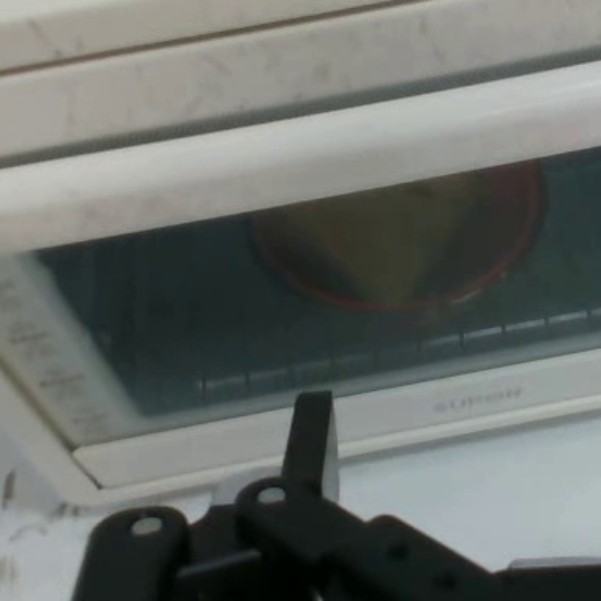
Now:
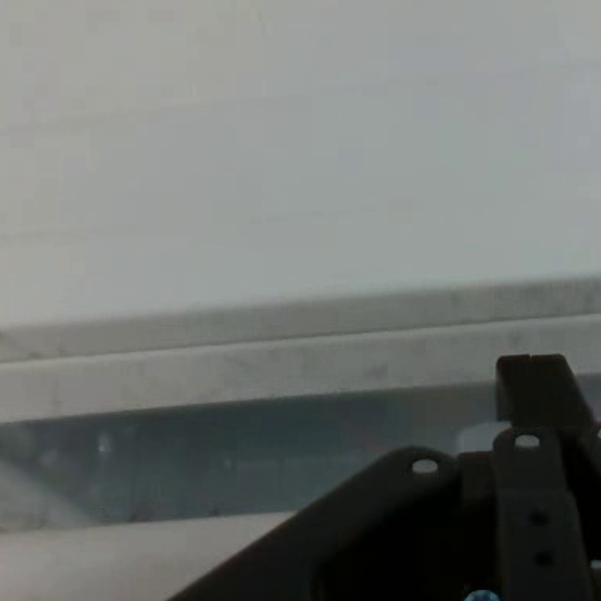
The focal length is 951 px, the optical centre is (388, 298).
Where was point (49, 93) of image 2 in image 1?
out of view
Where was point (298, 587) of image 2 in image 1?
on the gripper
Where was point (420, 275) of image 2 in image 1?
out of view
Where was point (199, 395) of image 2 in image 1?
[185, 110]
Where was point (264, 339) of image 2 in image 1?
[234, 34]
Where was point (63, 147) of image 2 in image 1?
out of view
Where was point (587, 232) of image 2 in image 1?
out of view
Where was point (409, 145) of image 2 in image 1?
out of view
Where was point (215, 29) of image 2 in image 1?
out of view
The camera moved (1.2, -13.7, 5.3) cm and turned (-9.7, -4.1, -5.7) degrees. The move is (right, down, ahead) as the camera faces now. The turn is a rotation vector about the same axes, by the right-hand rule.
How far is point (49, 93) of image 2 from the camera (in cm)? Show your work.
Match in image 1: out of view, so can't triangulate
Depth ≈ 23.1 cm
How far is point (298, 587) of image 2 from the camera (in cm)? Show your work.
Match in image 1: it moves with the camera, so can't triangulate
Depth ≈ 11.4 cm
